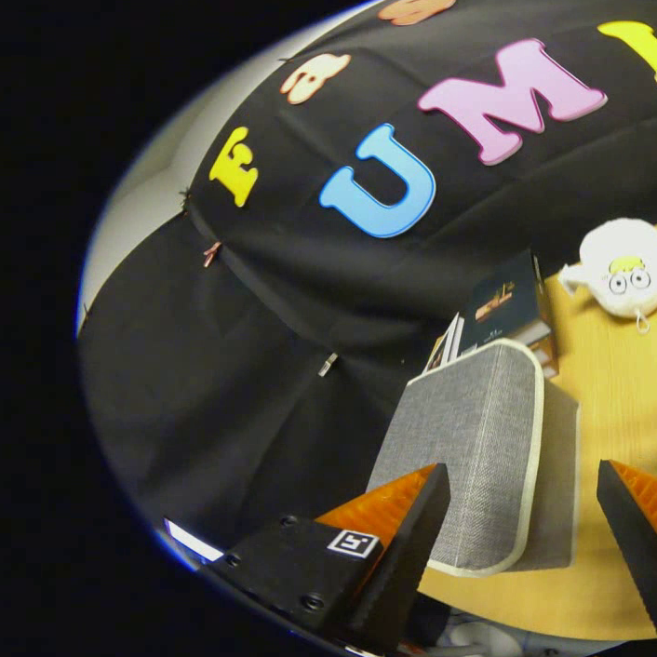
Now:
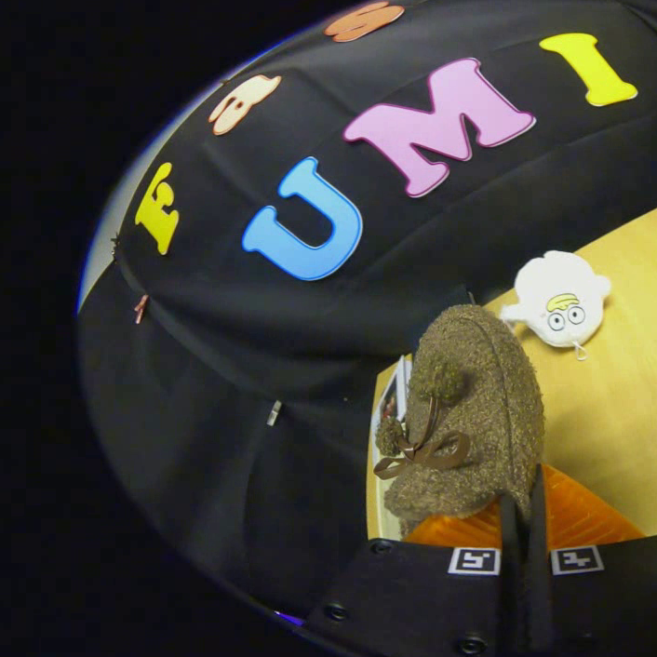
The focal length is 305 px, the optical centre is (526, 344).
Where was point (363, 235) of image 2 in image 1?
[436, 197]
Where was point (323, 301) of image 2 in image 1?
[391, 259]
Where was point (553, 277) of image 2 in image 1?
[620, 241]
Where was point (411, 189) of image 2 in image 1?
[485, 156]
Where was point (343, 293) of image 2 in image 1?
[412, 252]
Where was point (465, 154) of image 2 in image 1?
[538, 126]
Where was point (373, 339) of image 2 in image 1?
[436, 299]
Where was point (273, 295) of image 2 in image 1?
[341, 251]
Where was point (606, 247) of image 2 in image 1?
out of view
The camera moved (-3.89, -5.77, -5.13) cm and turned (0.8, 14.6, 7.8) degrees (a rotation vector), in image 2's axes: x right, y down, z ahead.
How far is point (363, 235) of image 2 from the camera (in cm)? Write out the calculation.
In image 1: (436, 197)
Lens distortion: too large to triangulate
Depth ≈ 63.1 cm
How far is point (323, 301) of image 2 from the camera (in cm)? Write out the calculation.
In image 1: (391, 259)
Lens distortion: too large to triangulate
Depth ≈ 72.0 cm
